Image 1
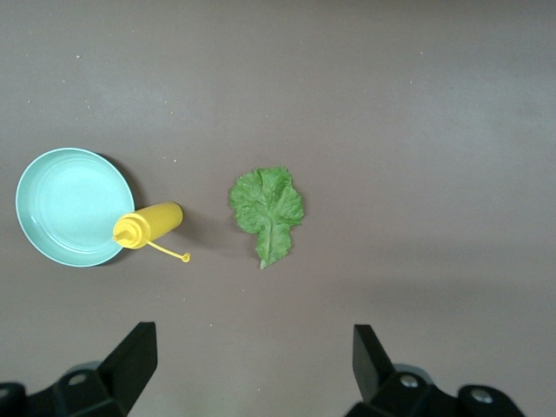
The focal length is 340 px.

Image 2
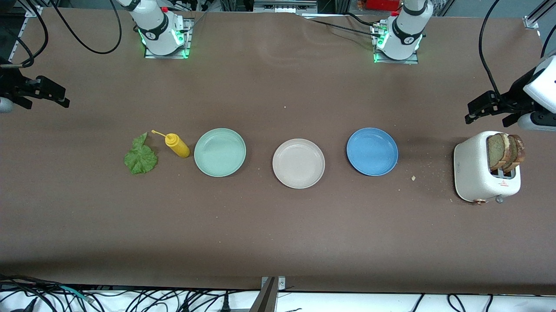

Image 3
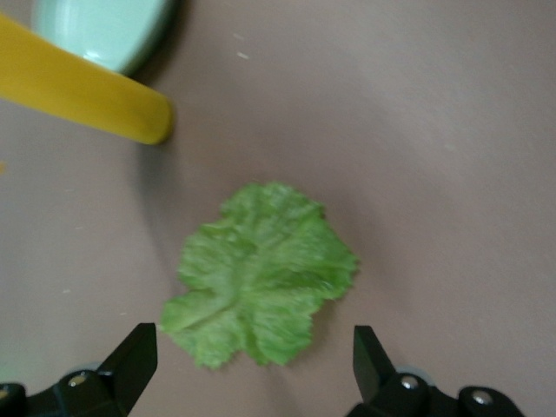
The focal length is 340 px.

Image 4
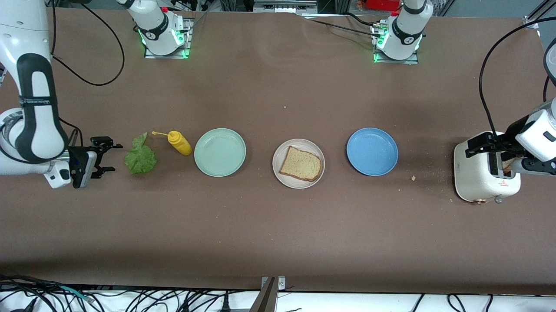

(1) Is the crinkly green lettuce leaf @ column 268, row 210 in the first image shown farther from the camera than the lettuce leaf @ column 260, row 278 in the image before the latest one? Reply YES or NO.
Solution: YES
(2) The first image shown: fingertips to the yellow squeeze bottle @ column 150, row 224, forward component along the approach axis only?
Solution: 11.3 inches
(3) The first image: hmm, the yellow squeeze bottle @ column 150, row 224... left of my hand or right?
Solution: left
